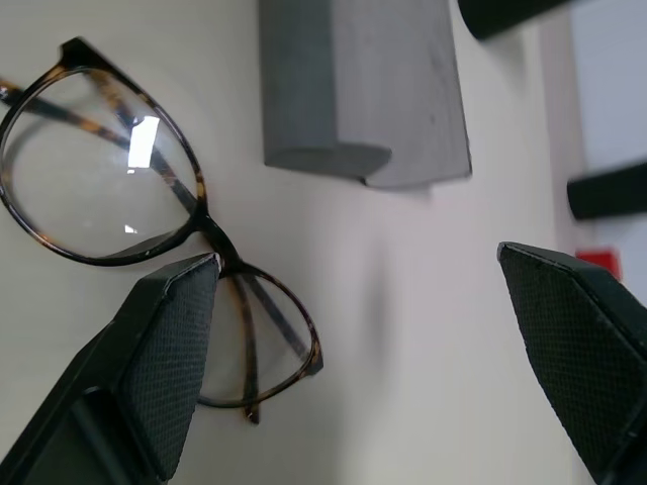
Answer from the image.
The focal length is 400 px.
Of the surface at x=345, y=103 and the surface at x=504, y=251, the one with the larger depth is the surface at x=345, y=103.
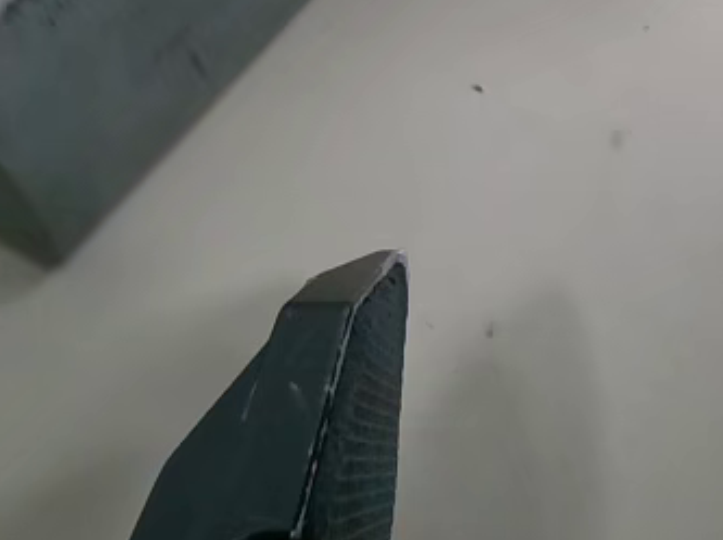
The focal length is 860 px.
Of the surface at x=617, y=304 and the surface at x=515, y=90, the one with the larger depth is the surface at x=515, y=90.
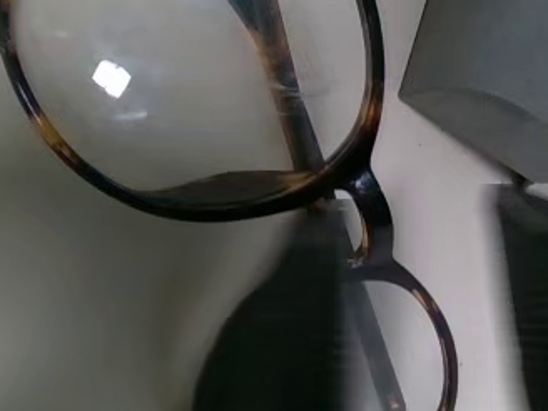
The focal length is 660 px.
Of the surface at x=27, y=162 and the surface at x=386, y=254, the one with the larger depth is the surface at x=386, y=254.
